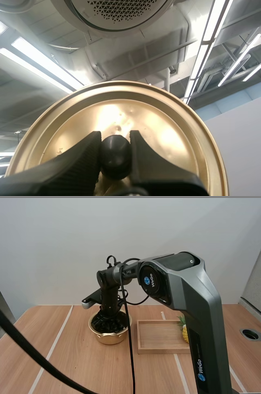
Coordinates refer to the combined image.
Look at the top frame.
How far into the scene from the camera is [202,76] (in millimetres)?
4732

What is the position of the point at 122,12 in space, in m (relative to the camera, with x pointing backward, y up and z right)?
(-1.264, 0.686, -0.088)

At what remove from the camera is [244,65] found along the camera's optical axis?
16.430 ft

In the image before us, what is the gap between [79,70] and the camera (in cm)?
211.1

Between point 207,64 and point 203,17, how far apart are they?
2.729 m

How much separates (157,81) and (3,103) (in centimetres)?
328.2

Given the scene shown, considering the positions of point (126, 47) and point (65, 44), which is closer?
point (126, 47)

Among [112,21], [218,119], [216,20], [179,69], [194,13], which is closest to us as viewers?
[218,119]

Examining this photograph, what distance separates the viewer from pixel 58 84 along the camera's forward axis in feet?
5.996

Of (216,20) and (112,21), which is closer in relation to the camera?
(112,21)

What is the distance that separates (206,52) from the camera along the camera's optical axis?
2388 millimetres

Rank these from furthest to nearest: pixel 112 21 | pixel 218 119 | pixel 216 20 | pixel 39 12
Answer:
pixel 39 12
pixel 216 20
pixel 112 21
pixel 218 119

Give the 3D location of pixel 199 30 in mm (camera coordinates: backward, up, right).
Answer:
(-2119, 904, 891)

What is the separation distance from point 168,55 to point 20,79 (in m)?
1.974

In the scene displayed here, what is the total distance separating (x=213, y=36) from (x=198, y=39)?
261mm

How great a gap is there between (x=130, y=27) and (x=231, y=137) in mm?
1261

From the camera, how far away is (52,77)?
1.681 metres

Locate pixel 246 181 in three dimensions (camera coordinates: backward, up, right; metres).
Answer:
(-0.489, -0.261, 0.352)

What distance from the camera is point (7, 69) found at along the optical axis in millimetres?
1610

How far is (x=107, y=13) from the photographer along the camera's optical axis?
1.235m

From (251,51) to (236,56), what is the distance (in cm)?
93.6

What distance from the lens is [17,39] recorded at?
1.198 meters

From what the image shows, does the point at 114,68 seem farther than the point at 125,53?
Yes
